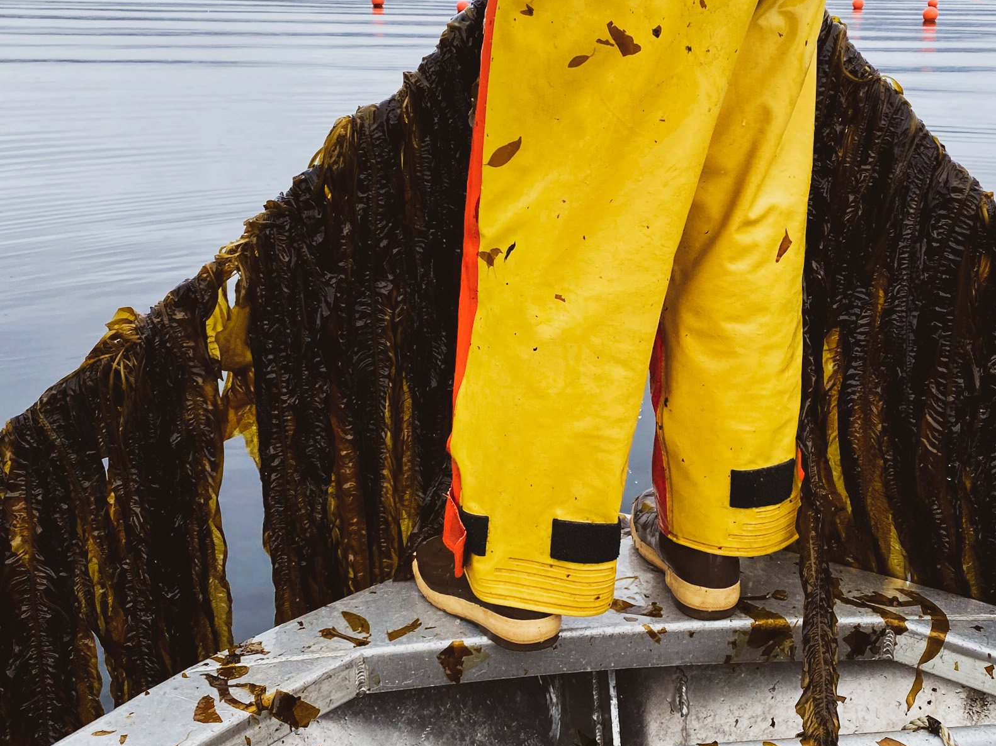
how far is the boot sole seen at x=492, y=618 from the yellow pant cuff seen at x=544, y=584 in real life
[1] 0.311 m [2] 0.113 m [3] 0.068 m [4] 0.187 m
2
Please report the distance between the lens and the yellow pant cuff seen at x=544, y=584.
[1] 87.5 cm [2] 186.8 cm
2
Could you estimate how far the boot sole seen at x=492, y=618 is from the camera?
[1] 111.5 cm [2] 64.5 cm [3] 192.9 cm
3
